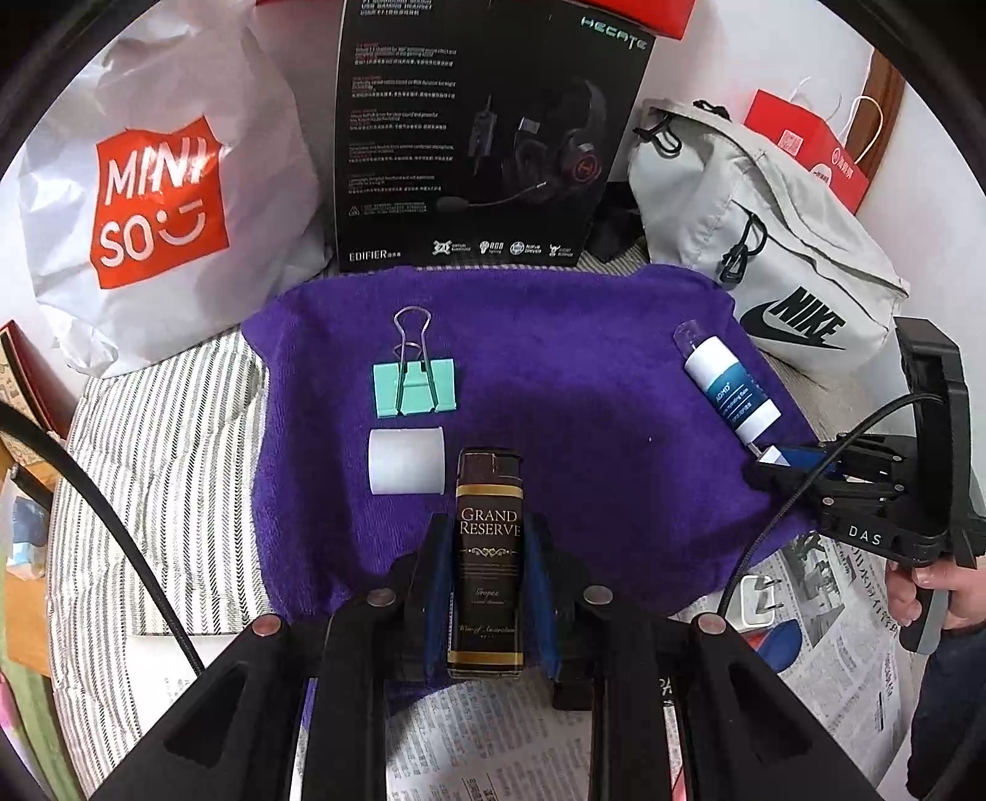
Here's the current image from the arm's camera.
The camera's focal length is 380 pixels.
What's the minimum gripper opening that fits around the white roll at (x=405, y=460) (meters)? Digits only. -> 0.031
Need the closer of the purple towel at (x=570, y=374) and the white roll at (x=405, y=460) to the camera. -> white roll
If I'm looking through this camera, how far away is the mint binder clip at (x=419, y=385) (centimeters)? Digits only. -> 18.8
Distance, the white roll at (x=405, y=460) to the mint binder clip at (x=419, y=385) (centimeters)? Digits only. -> 5.2
